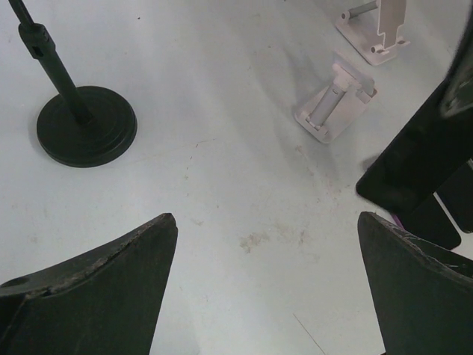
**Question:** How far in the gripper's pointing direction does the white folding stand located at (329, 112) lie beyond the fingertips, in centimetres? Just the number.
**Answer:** 25.4

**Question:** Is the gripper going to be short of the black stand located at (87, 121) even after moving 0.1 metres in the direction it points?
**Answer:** yes

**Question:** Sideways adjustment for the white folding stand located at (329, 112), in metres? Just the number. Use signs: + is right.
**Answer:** +0.082

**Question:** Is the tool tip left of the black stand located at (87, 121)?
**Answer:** no

